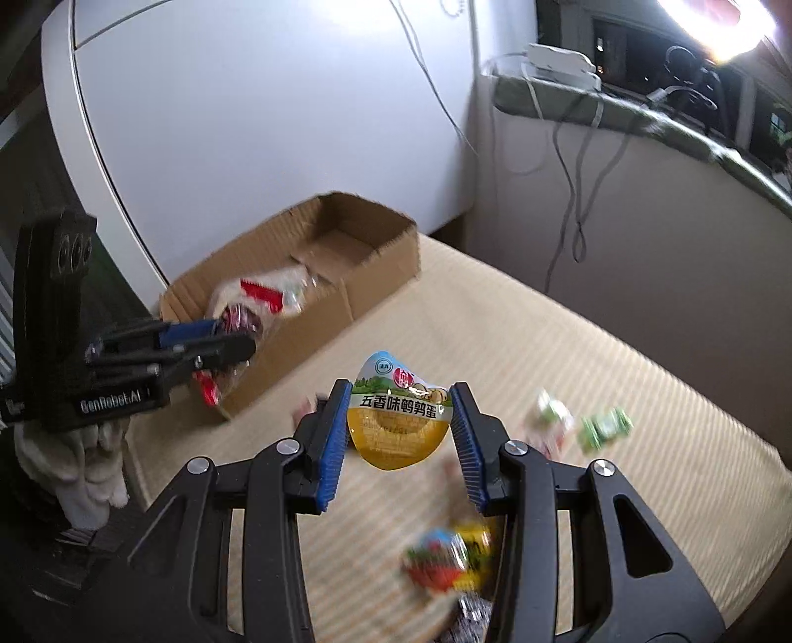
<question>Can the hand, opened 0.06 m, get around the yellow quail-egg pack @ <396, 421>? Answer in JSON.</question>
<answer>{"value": true}</answer>
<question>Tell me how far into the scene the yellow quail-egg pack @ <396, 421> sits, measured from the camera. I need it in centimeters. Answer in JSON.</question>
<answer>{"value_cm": 10.4}</answer>
